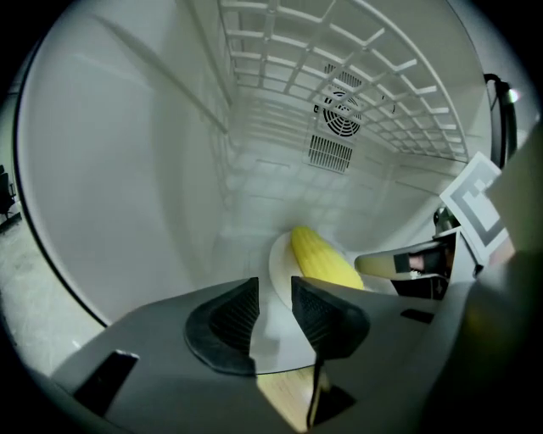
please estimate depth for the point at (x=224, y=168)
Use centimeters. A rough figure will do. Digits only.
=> 18
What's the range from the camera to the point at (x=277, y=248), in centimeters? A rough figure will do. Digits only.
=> 21
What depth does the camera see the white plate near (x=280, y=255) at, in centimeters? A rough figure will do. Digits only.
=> 20
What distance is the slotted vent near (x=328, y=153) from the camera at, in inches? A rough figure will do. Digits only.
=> 8
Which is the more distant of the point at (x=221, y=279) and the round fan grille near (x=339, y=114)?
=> round fan grille near (x=339, y=114)
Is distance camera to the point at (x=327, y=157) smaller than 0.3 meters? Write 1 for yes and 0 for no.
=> 1
